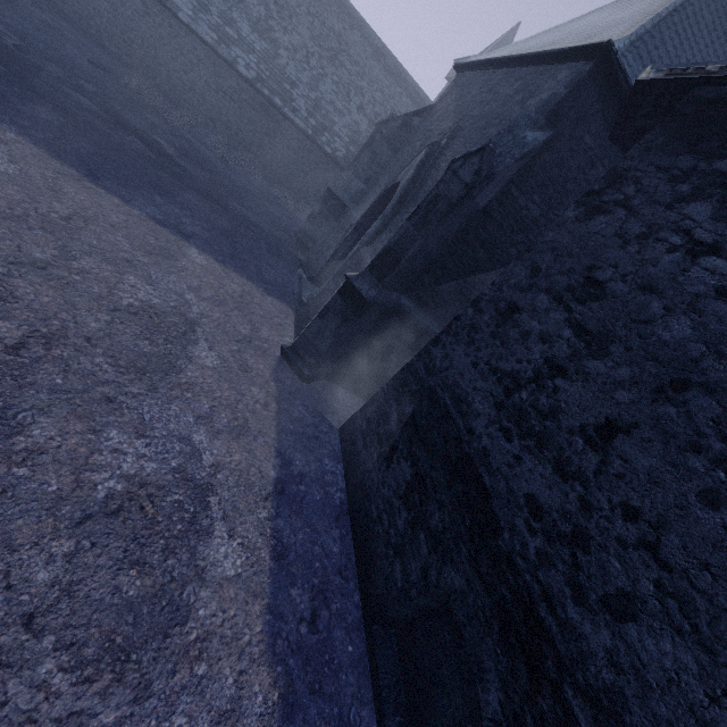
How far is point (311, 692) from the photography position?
12.5 feet

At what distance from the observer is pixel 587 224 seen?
4.93m

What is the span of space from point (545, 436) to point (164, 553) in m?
4.22

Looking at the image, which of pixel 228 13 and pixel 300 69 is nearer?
pixel 228 13

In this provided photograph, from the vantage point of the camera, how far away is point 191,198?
34.4 ft

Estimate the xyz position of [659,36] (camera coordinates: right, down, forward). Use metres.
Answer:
(5.27, -5.81, 6.47)

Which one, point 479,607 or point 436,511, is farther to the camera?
point 436,511

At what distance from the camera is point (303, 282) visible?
37.2ft

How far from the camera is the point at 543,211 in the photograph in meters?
7.27

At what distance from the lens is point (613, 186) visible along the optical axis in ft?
16.0

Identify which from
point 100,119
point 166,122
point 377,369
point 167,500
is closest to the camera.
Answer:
point 167,500

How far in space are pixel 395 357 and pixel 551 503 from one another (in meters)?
5.31

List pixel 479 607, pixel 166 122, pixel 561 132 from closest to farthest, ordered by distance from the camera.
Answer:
pixel 479 607 < pixel 561 132 < pixel 166 122

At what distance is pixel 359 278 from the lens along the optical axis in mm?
6801

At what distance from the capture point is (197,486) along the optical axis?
4.52 m

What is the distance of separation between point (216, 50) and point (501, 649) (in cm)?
2198

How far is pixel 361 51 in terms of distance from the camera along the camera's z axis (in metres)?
20.7

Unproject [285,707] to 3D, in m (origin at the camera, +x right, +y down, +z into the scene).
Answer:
(-0.76, 3.37, 3.56)

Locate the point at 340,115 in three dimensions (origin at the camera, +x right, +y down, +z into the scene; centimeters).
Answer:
(-124, -1318, 1930)

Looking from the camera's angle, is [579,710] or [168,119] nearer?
[579,710]

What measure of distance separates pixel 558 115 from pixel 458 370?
15.8 ft

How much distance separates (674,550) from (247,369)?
20.3 ft

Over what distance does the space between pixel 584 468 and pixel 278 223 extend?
46.2 ft
